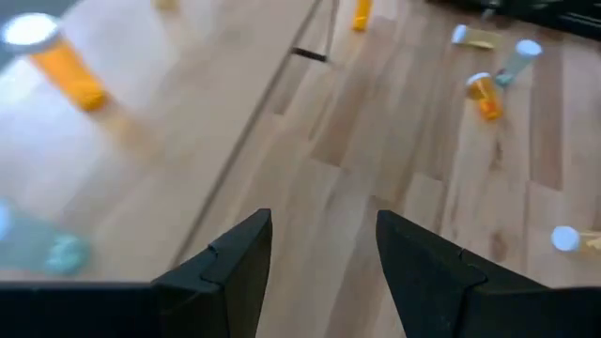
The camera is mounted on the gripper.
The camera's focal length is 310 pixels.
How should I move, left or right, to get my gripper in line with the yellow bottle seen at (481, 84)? Right.
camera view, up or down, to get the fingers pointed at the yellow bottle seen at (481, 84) Up.
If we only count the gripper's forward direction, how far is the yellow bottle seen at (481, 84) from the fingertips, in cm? Roughly 33.0 centimetres.
